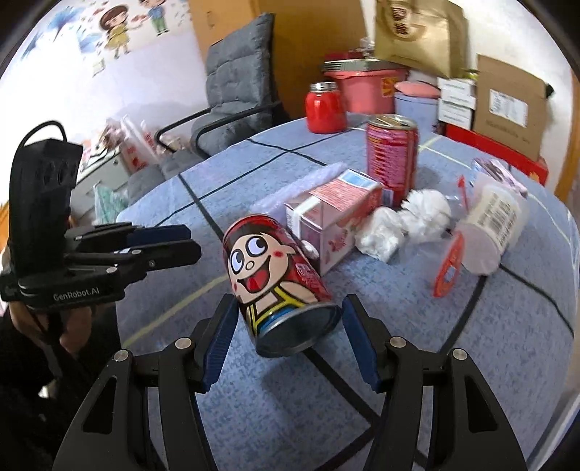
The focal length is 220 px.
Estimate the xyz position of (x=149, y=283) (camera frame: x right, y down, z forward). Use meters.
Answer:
(-0.138, 0.039, 0.189)

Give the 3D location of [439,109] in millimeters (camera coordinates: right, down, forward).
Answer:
(492, -439, 502)

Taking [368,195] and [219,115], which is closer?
[368,195]

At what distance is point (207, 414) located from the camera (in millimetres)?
101

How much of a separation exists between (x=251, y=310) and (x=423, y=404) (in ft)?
0.373

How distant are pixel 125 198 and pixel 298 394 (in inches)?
39.66

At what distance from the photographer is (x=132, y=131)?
2.908 feet

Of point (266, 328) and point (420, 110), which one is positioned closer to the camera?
point (266, 328)

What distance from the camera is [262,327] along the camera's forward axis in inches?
3.85

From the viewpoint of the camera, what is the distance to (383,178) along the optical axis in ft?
0.605

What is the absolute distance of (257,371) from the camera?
11.9 cm

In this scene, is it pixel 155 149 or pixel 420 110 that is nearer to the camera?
pixel 420 110

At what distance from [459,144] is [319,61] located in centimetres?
65.2

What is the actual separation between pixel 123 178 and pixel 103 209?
16.4cm

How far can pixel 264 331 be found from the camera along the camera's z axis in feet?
0.317

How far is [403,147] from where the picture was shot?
157 millimetres

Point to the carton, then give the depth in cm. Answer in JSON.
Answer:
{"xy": [333, 217], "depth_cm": 13.5}

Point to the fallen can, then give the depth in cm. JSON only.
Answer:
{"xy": [279, 275], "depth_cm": 11.1}

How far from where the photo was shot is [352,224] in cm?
15.0
